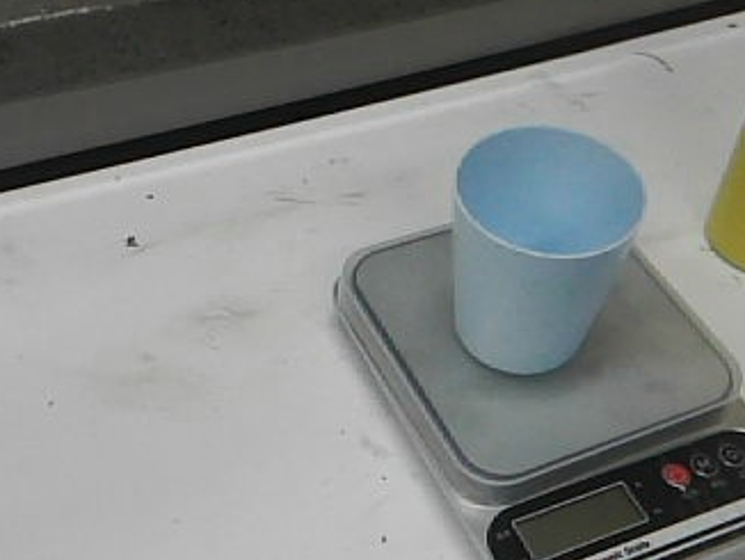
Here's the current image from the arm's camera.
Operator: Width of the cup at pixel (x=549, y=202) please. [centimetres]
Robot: 6.7 cm
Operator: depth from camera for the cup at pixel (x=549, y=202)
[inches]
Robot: 18.5 in
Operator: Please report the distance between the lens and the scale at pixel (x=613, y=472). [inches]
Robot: 18.6 in
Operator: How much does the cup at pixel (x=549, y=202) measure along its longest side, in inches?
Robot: 3.9 in
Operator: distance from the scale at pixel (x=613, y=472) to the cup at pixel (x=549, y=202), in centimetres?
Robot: 11.7 cm
